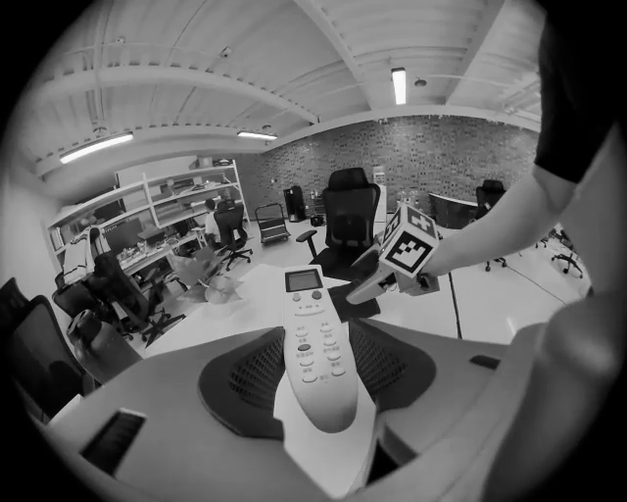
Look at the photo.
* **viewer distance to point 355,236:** 1.28 metres
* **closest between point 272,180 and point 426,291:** point 426,291
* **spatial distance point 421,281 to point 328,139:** 4.38 metres
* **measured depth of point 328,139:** 3.43 metres
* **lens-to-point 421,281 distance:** 0.23 metres
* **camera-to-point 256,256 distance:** 2.58 metres
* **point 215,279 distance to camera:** 0.29 metres
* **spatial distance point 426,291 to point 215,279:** 0.43 metres
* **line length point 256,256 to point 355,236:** 1.95 metres
